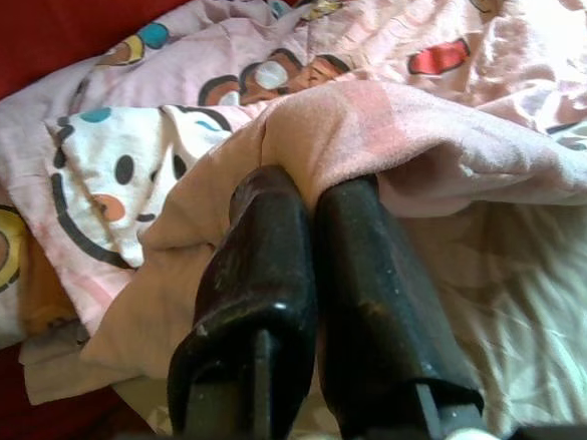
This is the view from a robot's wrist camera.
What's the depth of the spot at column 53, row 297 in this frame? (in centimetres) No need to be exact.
32 centimetres
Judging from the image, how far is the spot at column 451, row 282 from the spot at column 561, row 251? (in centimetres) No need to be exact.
9 centimetres
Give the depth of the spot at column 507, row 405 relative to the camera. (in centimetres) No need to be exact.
27 centimetres
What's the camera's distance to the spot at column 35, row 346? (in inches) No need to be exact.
14 inches
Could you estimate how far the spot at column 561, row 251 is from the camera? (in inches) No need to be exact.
13 inches
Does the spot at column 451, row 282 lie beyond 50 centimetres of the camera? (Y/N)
N
